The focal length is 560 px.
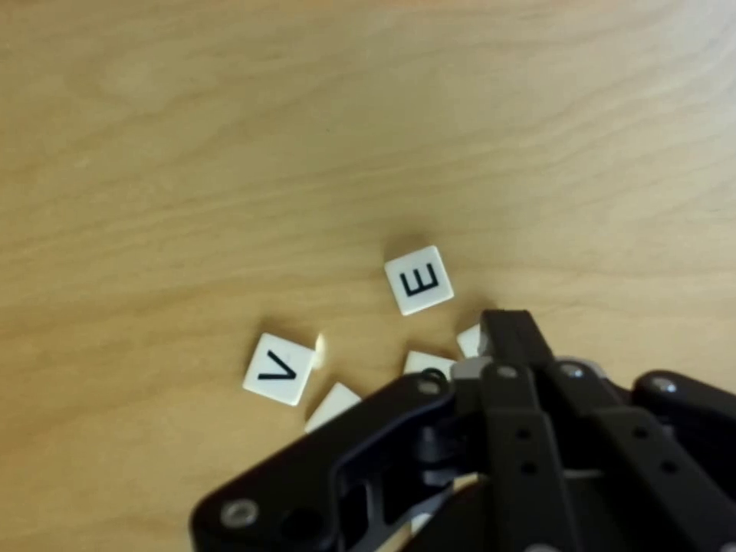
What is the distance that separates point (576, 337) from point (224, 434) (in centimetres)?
12.1

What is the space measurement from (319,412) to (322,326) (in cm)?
2.7

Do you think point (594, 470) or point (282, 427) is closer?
point (594, 470)

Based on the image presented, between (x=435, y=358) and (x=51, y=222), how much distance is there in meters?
0.13

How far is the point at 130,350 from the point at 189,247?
37mm

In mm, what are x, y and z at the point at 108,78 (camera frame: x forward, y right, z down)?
(189, -84, -64)

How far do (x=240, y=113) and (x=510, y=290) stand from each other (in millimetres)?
108

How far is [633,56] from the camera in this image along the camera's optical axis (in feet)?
0.64

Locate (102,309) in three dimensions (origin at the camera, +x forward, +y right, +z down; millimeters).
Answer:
(184, -84, 11)

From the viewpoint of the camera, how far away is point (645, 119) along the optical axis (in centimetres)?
19.2

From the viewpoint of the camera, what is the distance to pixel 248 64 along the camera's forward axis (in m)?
0.19

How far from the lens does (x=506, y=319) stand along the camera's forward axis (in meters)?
0.16

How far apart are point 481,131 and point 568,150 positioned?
3.1 centimetres

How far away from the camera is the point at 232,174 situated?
0.618 feet

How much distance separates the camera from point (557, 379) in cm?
12.3

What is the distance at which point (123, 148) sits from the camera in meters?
0.19

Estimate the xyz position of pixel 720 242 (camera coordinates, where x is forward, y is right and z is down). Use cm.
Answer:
(19.0, 12.4, -1.2)

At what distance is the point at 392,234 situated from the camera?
7.42 inches

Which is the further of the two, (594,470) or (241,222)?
(241,222)

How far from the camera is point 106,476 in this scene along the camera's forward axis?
18.2 centimetres

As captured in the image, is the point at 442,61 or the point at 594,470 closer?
the point at 594,470
